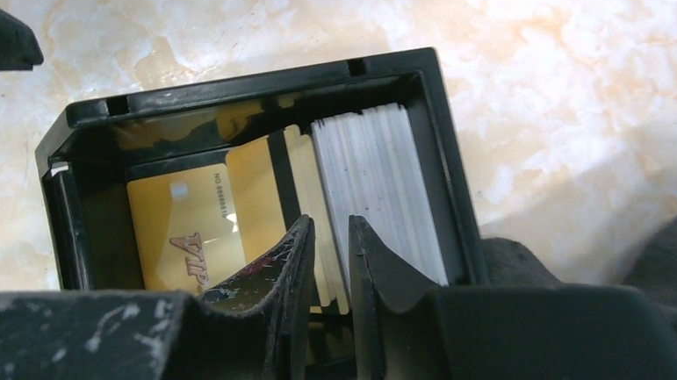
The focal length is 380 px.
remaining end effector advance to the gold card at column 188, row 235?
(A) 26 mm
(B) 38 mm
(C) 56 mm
(A) 26 mm
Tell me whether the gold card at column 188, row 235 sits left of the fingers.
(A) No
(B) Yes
(B) Yes
